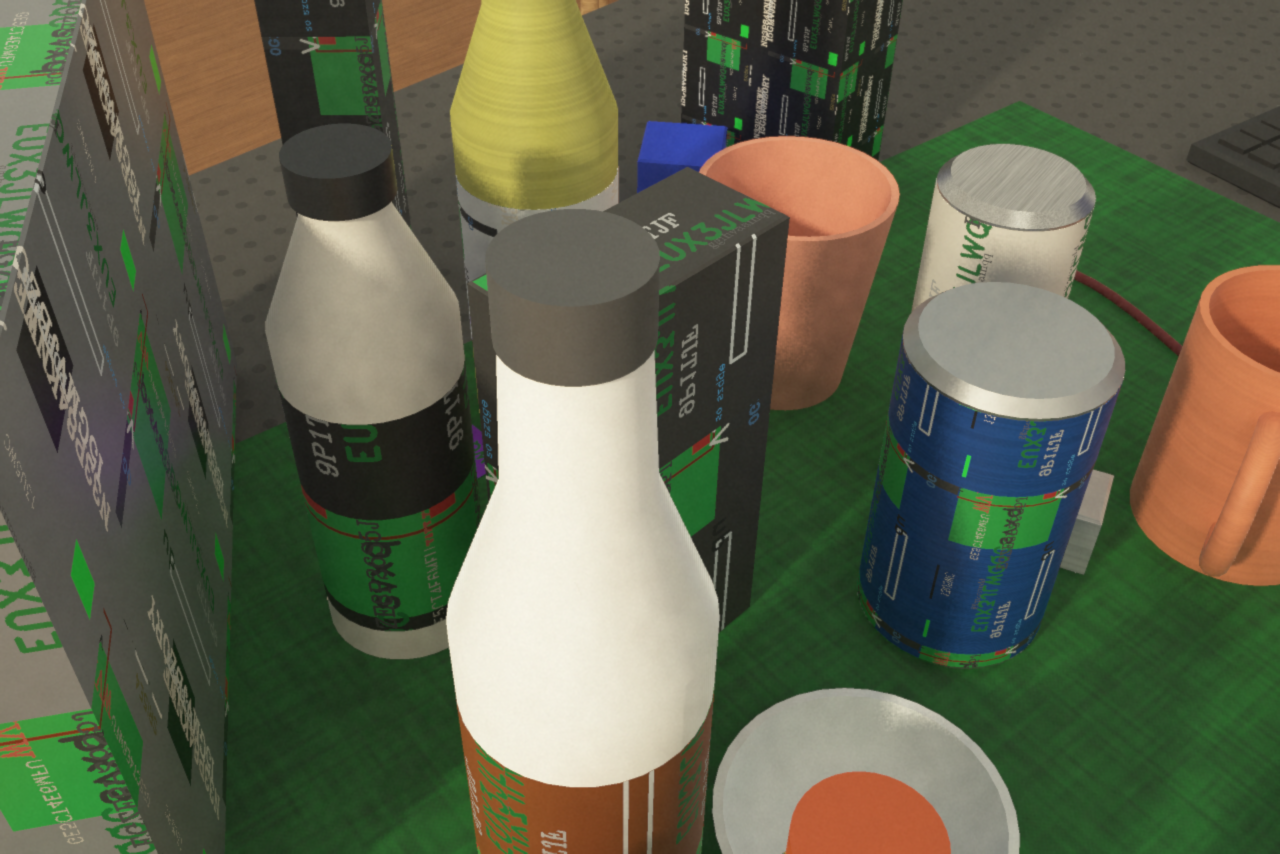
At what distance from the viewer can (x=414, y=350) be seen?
0.361 m

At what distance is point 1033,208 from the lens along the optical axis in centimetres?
41.4

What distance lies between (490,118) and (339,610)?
0.176 m

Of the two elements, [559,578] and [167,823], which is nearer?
[559,578]

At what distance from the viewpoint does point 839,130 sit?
2.055 feet

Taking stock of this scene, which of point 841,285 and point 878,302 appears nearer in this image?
point 841,285

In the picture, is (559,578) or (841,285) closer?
(559,578)

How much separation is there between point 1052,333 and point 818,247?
11.5 centimetres

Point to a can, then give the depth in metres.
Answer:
(983, 469), 0.375 metres

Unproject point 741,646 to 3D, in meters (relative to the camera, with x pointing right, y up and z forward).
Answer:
(0.036, -0.077, 0.446)

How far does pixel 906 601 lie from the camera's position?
1.394 feet

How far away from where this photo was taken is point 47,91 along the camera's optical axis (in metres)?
0.313

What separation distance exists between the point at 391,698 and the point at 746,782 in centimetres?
12.4

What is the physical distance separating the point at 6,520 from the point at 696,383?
18.4cm

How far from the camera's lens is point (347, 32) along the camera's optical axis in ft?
1.684

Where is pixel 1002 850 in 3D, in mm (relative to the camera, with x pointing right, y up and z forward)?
(105, -122, 365)

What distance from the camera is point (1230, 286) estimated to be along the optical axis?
0.461 m

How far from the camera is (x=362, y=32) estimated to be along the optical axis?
20.21 inches
